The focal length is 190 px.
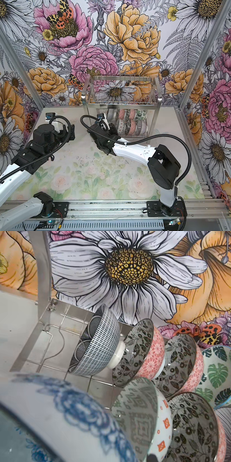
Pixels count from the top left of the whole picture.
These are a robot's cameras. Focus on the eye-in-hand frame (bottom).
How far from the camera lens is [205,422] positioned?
0.256 m

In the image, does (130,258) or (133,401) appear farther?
(130,258)

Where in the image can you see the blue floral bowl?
(25, 442)

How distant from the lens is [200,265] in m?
0.402

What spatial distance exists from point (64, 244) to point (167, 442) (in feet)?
1.286

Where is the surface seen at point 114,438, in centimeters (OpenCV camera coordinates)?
(0.0, 3.1, 6.6)

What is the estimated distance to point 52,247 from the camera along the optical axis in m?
0.413

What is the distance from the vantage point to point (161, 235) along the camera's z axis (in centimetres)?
37.4

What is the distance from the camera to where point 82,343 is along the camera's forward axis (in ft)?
1.146

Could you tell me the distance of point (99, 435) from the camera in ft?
0.208

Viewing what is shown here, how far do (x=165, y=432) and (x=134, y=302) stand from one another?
348 millimetres

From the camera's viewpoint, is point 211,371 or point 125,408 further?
point 211,371

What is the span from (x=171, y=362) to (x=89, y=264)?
267 mm

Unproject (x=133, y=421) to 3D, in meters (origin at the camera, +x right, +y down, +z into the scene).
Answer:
(0.029, 0.108, 0.279)

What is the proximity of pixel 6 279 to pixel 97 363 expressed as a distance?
1.125ft

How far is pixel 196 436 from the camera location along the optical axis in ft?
0.867

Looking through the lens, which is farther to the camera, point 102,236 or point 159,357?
point 102,236

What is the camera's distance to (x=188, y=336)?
31.5 cm
